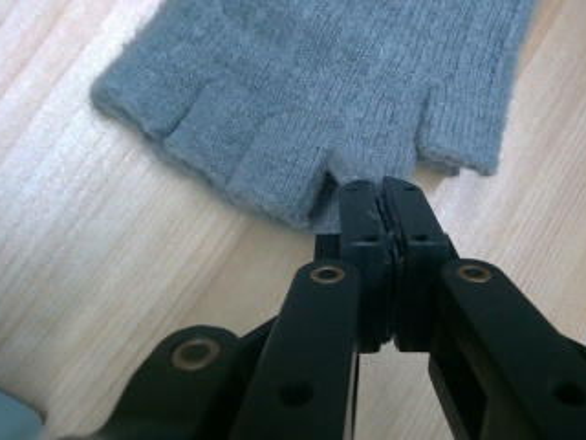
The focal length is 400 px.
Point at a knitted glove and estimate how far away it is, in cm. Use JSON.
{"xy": [282, 92], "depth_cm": 13.6}
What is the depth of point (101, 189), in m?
0.121
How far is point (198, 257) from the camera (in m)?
0.127
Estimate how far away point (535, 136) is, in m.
0.159
